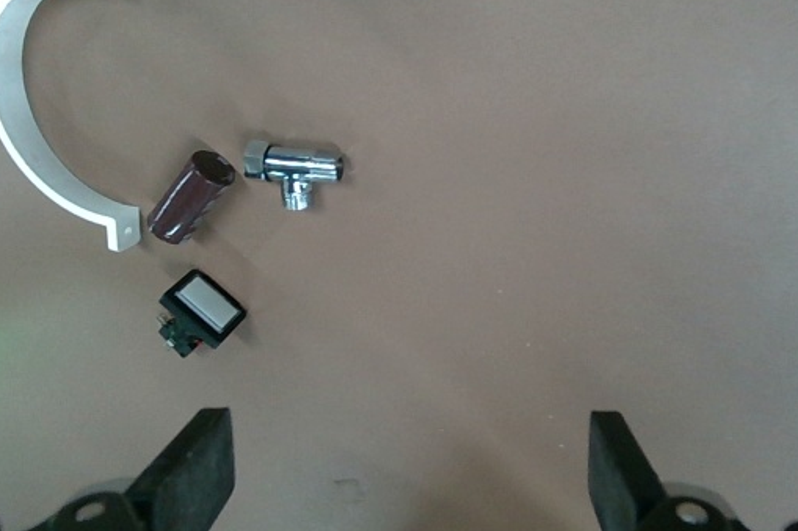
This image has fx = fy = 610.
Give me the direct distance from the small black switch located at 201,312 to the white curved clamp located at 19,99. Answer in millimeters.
I get 185 mm.
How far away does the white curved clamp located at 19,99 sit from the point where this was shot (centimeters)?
Close to 39.8 cm.
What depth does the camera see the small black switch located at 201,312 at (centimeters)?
It's 40.7 cm away.
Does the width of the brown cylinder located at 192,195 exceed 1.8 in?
nope
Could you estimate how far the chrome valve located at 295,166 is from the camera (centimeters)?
The chrome valve located at 295,166 sits about 36.2 cm away.
